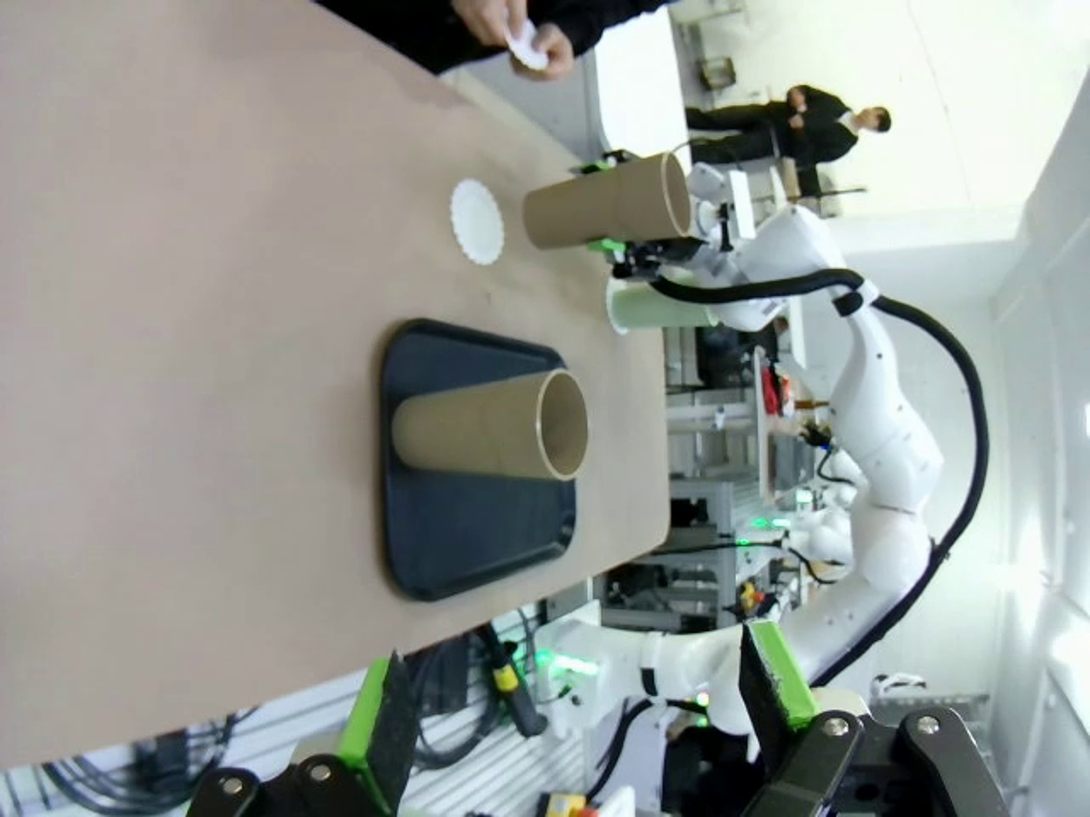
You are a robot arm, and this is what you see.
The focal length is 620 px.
**Moving straight from the camera at a steady speed, which of the pale mint green tumbler or the tan cup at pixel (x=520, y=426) would be reached sooner?**
The tan cup.

**Advising a photographer using on-camera flash on two matching objects: which risks being overexposed, the tan cup or the pale mint green tumbler?**
The tan cup.

